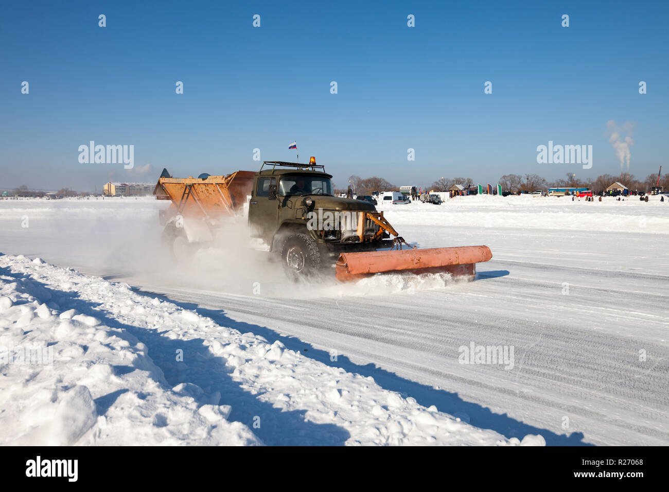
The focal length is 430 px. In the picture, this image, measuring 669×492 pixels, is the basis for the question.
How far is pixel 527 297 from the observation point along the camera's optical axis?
296 inches

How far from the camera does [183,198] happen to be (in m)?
11.1

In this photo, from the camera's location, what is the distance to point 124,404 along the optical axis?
2.85m

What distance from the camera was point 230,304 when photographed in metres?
7.07

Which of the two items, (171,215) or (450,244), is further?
(450,244)

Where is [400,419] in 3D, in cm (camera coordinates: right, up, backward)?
(47, -123, -302)

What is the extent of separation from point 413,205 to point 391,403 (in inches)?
1802

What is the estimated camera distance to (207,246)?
10.5m

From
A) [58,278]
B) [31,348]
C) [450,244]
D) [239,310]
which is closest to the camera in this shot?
[31,348]

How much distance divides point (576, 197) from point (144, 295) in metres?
67.1

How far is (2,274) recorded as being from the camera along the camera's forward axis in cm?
800

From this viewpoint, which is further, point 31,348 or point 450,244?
point 450,244

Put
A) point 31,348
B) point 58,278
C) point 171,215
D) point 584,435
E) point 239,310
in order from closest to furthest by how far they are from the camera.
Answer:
point 584,435
point 31,348
point 239,310
point 58,278
point 171,215

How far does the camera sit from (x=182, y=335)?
491cm

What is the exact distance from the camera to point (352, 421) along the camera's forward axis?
3.03m

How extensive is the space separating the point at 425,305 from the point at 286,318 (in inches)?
91.3

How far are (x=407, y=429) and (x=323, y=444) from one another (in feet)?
1.92

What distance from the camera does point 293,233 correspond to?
8367mm

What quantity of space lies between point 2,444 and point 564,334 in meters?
5.70

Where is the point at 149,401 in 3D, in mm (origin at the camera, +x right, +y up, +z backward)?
(-1267, -1063, -2912)

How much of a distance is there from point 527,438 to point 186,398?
2334mm

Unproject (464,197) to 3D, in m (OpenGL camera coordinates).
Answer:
(19.47, 7.29, -63.69)

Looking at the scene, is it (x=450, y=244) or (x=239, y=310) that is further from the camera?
(x=450, y=244)
